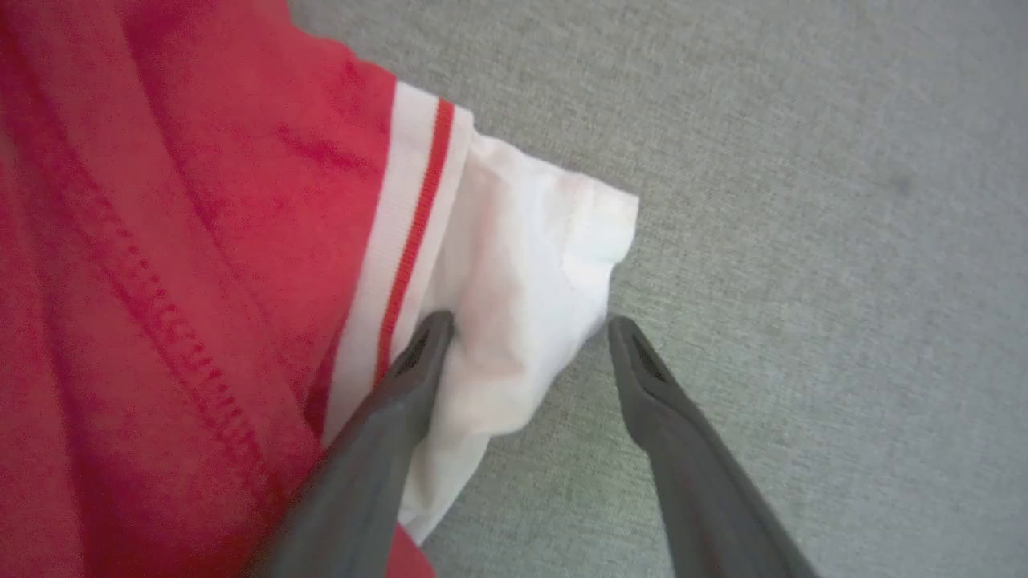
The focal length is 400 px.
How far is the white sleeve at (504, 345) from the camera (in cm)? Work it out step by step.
Actual size ≈ 8.0 cm
Edge pixels: (464, 484), (557, 168)
Apparent size = √((557 − 464)² + (484 − 168)²) = 329 px
Distance = focal length × actual size / apparent size = 400 × 8.0 / 329 = 9.7 cm
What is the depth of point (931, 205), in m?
0.124
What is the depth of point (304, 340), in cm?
8.4
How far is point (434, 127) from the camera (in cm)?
9.0
